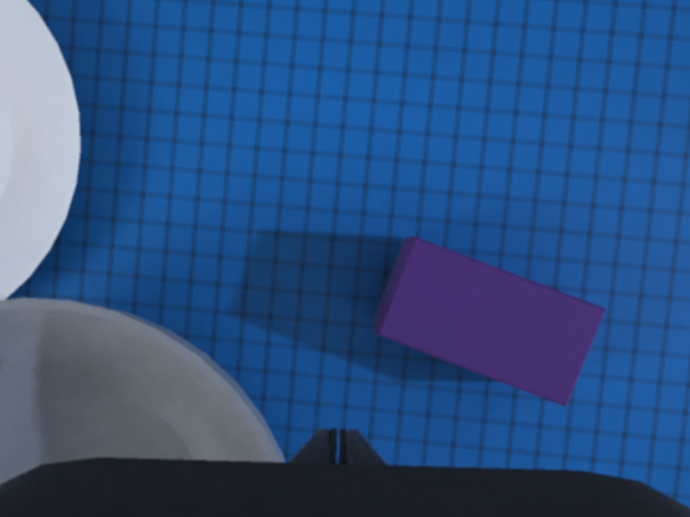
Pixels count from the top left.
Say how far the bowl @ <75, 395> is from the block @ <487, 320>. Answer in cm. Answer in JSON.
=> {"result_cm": 17.5}
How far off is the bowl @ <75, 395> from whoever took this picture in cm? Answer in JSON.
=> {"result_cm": 21.0}
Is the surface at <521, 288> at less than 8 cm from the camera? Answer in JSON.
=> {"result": false}
